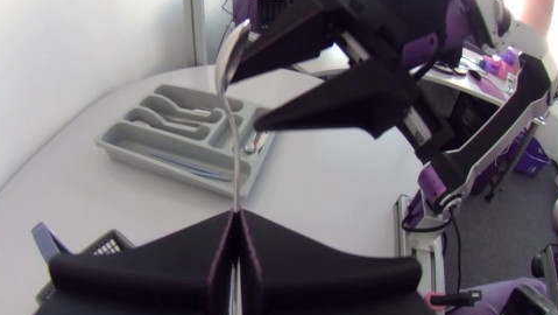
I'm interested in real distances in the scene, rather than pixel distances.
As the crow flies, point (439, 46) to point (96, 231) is 21.3 inches.
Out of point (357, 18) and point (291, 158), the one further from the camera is point (291, 158).
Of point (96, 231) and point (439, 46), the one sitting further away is point (96, 231).
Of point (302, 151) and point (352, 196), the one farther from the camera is point (302, 151).
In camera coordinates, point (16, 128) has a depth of 16.6 inches.
